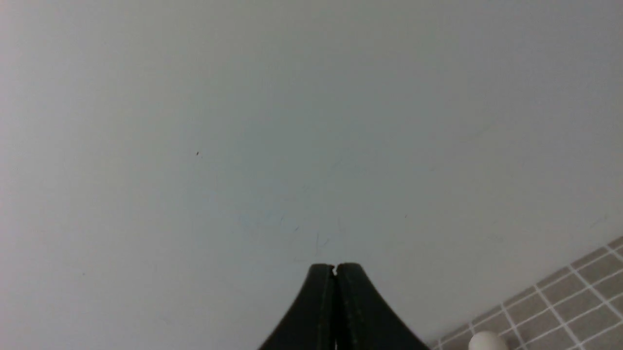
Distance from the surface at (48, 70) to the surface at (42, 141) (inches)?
around 3.4 in

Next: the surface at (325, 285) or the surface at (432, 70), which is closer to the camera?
the surface at (325, 285)

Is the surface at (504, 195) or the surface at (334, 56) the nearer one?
the surface at (334, 56)

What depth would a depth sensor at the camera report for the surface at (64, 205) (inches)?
around 22.0 in

